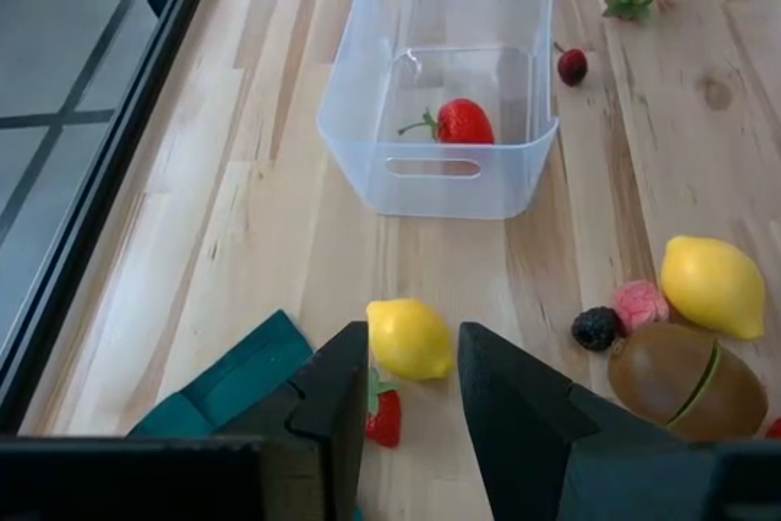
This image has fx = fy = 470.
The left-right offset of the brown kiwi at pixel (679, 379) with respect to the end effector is 0.129 m right.
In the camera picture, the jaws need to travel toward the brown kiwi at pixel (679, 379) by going down.
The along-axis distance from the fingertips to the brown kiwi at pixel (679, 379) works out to 0.089 m.
